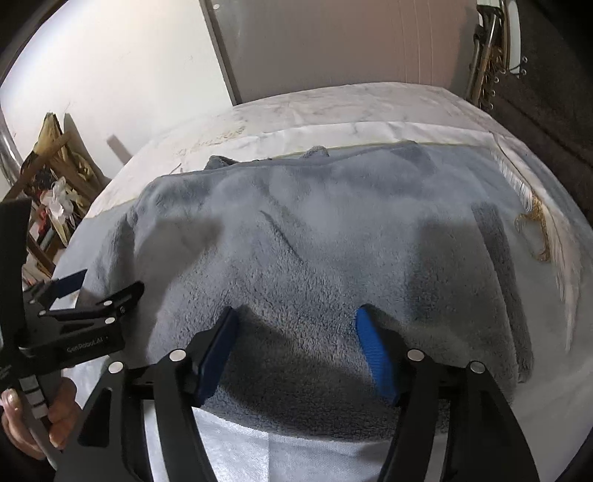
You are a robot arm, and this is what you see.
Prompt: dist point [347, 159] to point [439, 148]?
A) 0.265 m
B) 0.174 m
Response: B

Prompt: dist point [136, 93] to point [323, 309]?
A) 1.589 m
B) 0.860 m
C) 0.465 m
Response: B

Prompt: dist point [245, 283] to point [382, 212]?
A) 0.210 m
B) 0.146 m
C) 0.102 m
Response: C

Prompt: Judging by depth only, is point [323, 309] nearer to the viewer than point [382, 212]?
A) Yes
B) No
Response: A

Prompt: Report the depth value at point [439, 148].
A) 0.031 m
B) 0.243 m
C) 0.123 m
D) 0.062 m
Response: B

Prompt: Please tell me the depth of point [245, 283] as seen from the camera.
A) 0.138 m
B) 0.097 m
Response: A

